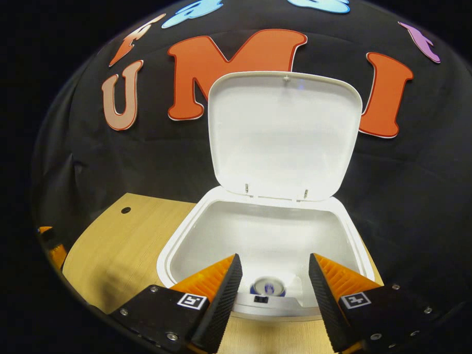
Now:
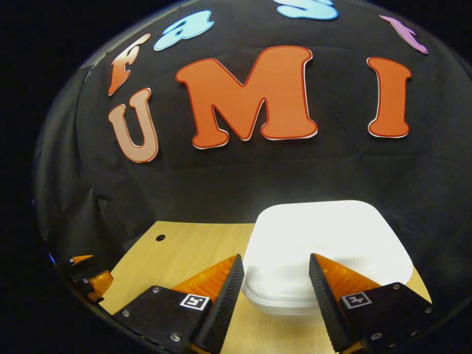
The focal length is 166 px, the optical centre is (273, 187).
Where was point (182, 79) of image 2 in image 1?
[173, 53]
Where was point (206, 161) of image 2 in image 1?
[178, 133]
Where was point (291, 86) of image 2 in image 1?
[277, 66]
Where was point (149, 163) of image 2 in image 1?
[126, 131]
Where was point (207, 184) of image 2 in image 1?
[175, 159]
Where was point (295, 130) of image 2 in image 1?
hidden
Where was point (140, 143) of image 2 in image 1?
[122, 111]
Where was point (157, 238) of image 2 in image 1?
[122, 210]
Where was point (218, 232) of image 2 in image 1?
[181, 210]
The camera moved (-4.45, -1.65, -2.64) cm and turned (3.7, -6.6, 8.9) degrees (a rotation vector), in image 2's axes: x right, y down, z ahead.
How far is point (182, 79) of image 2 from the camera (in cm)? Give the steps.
Match in image 1: (173, 53)
Lens distortion: too large to triangulate
Depth by eye: about 29.7 cm
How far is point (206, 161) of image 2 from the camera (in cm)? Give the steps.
Match in image 1: (178, 133)
Lens distortion: too large to triangulate
Depth by eye: about 46.2 cm
